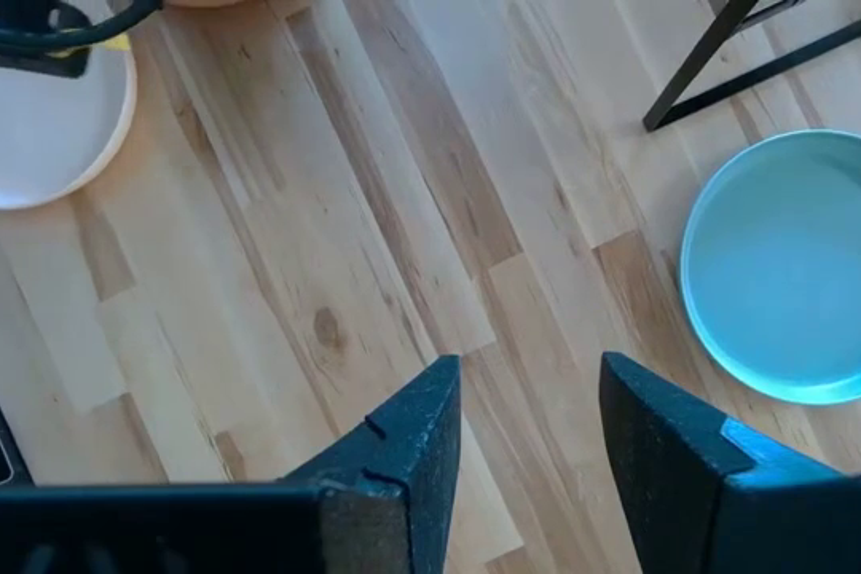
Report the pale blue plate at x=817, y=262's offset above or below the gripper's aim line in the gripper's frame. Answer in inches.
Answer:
down by 2.2in
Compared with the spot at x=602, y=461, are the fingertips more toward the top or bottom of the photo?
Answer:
top
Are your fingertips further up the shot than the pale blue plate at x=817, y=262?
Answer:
no
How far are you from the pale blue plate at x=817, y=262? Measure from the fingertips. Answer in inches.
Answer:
13.6in
